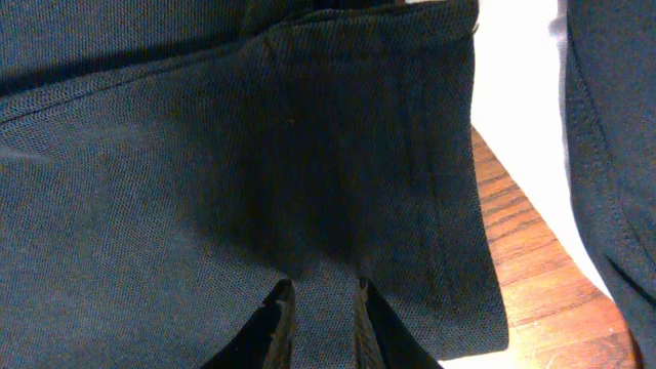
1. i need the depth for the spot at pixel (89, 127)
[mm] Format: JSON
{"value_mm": 93}
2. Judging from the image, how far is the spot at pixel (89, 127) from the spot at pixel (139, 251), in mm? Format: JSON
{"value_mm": 40}
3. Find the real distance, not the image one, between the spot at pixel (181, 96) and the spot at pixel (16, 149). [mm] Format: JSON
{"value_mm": 52}
